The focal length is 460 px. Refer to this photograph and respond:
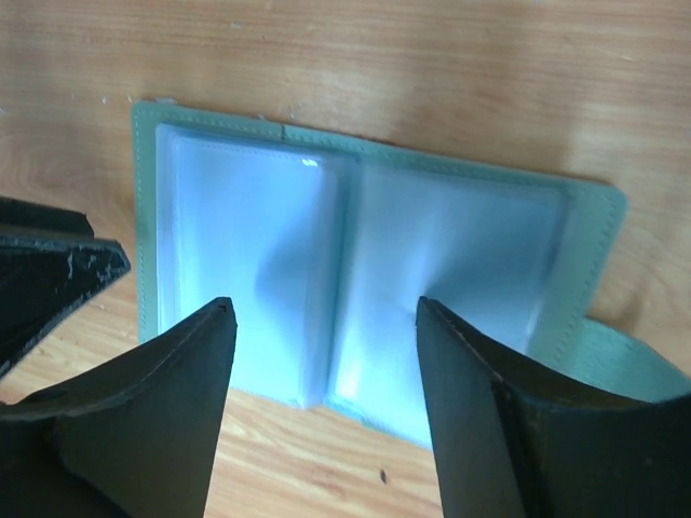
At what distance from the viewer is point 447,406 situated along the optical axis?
0.348ft

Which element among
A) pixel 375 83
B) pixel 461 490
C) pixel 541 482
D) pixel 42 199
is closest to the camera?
pixel 541 482

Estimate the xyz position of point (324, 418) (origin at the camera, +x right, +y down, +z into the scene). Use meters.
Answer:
(-0.009, 0.065, 0.190)

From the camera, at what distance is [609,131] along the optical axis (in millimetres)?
128

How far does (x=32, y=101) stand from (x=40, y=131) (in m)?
0.011

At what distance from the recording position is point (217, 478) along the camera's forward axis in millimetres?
222

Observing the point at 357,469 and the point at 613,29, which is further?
the point at 357,469

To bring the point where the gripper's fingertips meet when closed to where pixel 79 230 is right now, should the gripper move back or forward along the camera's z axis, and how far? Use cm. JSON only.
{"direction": "forward", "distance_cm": 2.3}

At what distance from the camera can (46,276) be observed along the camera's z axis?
0.138 metres

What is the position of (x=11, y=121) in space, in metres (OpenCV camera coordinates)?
(-0.139, -0.057, 0.184)

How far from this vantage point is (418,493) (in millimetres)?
190

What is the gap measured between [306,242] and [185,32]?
0.081 metres

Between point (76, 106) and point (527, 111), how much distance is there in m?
0.161

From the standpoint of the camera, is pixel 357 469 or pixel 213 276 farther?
pixel 357 469

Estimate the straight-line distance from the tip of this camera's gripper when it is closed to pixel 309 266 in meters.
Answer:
0.016

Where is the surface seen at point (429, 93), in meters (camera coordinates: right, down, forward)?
(0.024, -0.049, 0.137)

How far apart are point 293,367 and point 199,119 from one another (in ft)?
0.309

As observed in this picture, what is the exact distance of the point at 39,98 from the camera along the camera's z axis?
0.577 ft

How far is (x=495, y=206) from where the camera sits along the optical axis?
0.140 meters

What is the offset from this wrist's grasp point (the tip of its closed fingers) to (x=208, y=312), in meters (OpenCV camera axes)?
(-0.025, -0.002, -0.021)

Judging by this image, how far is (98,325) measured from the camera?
0.689 feet

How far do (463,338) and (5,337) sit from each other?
0.434ft

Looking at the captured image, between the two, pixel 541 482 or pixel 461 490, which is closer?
pixel 541 482

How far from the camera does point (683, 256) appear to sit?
0.133m

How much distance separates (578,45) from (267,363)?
5.49 inches

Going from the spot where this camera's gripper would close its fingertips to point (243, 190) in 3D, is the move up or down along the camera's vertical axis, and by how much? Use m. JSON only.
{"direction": "up", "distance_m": 0.040}

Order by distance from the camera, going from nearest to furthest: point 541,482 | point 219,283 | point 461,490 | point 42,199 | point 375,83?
point 541,482 → point 461,490 → point 375,83 → point 219,283 → point 42,199
